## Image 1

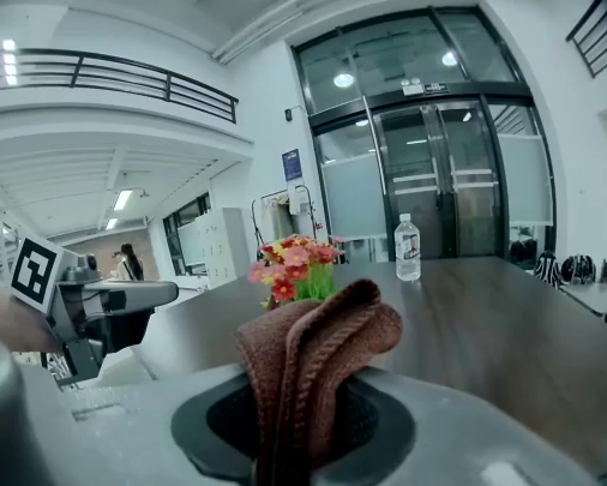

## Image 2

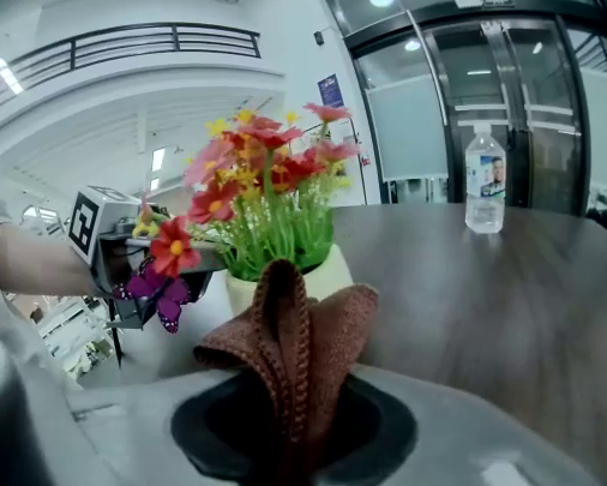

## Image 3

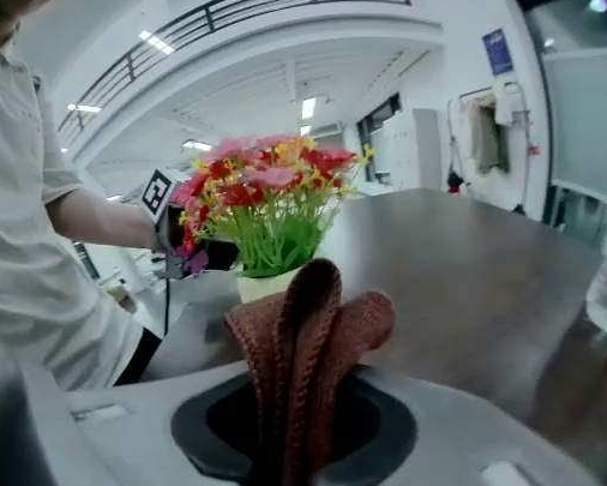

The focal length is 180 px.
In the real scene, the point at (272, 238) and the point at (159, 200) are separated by 0.7 feet, point to point.
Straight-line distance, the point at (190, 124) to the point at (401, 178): 13.4 feet.
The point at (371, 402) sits 0.2 feet from the camera.
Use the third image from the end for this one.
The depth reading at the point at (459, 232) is 6.8 feet.
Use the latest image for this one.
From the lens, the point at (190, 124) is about 9.7 feet away.
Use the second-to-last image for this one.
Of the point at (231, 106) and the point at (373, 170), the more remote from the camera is the point at (231, 106).
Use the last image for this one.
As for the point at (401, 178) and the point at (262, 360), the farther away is the point at (401, 178).
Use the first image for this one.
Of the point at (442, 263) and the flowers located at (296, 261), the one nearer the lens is the flowers located at (296, 261).
